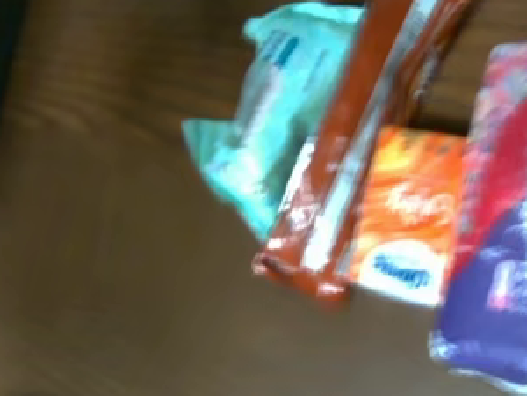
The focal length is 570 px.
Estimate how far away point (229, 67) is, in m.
0.348
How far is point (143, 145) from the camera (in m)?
0.378
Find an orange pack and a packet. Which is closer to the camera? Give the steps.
Orange pack: pixel (413, 185), depth ≈ 24.3 cm
Packet: pixel (241, 148), depth ≈ 28.0 cm
Comparison: 24.3 < 28.0
Closer to the camera: orange pack
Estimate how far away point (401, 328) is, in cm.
27.4
